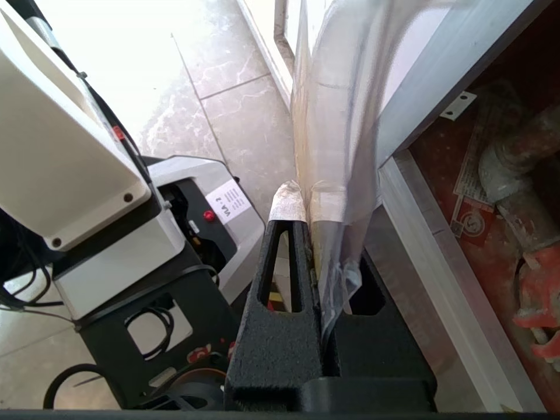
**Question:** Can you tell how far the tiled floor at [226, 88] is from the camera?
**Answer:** About 1458 mm from the camera.

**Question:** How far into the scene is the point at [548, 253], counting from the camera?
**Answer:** I'd estimate 337 mm.

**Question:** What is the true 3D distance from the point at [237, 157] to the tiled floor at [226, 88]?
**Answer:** Roughly 289 mm in a straight line.

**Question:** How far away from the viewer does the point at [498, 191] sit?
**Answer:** It's about 366 mm away.

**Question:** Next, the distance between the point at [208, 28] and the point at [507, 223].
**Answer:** roughly 1463 mm

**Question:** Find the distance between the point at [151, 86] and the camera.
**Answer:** Close to 1463 mm.

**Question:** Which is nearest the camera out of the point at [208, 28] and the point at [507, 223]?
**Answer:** I'd say the point at [507, 223].

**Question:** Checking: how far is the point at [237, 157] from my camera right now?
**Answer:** About 1392 mm from the camera.

